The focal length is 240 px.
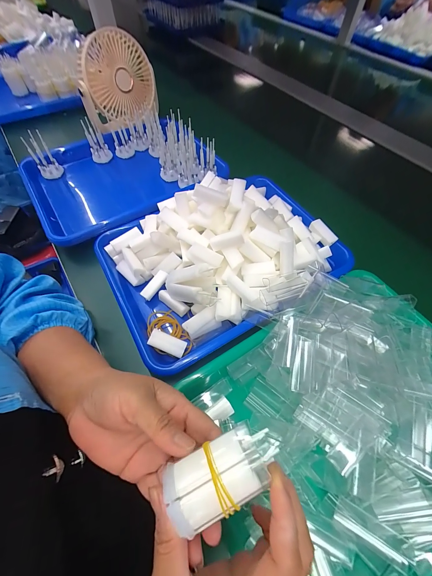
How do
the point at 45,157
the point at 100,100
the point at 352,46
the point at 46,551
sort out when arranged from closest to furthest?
the point at 46,551, the point at 45,157, the point at 100,100, the point at 352,46

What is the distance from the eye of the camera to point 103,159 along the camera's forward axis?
0.49 metres

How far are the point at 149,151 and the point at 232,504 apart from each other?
570mm

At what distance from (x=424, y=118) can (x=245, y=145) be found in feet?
3.41

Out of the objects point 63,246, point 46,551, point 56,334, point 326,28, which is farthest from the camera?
point 326,28

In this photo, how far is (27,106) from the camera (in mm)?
629

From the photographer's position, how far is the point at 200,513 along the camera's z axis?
0.14 m

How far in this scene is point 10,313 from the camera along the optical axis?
0.25 metres

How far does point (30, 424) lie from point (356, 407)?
0.29 meters

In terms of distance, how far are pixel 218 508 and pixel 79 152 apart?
1.950 feet

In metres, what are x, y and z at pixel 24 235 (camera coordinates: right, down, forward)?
(-0.669, -0.182, 0.845)

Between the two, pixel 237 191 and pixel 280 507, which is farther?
pixel 237 191

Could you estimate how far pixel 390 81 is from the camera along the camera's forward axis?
3.286ft

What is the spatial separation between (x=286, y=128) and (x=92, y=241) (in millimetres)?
1017

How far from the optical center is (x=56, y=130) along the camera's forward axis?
0.58 meters

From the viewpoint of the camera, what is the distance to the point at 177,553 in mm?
140

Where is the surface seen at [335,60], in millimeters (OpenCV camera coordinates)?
(474, -904, 959)

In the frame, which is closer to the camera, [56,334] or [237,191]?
[56,334]

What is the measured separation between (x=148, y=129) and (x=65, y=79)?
10.89 inches

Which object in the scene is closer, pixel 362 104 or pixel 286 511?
pixel 286 511

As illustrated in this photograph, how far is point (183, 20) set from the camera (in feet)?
3.01

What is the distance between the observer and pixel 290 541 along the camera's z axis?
13.0 centimetres

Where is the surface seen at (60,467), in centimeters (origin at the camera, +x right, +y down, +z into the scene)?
(-11.8, 13.6, 18.4)
